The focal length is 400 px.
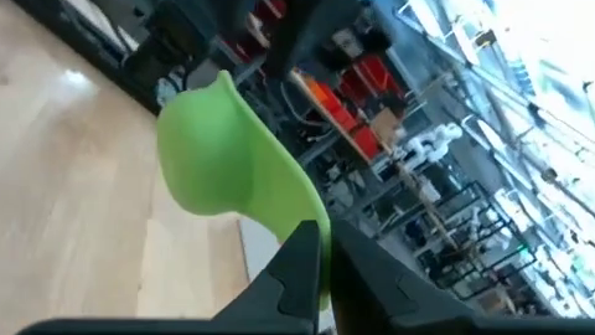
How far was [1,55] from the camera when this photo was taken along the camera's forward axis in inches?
14.85

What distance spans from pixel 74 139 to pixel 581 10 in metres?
4.79

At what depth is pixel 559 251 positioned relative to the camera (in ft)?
16.23

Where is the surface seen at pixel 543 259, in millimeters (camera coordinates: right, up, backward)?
(2970, -1117, -4985)

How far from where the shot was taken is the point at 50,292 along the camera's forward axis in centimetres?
27.0

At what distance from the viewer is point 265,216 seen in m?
0.13

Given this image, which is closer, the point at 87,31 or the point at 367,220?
the point at 87,31

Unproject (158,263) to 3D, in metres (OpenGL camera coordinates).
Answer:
(-0.135, -0.093, -0.382)

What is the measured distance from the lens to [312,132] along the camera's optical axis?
3914 millimetres

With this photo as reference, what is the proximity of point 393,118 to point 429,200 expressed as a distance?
85.4 cm

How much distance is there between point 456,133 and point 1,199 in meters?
3.62

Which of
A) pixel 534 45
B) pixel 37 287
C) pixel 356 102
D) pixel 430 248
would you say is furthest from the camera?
pixel 430 248

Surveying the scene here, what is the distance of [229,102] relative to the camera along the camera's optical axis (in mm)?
135

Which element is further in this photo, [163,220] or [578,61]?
[578,61]

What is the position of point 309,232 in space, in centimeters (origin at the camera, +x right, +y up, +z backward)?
(0.3, -1.5, -9.6)

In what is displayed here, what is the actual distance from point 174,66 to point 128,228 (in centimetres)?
25.9

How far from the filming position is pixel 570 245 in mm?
4901

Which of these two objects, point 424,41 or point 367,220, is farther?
point 424,41

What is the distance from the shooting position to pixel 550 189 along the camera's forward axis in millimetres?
5088

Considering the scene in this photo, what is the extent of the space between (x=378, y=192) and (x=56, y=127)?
11.430 feet

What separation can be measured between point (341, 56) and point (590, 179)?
5.81 m

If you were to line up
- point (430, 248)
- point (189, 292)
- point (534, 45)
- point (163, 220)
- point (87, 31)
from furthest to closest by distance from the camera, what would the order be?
point (430, 248) > point (534, 45) > point (87, 31) > point (163, 220) > point (189, 292)

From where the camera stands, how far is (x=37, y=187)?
1.038ft
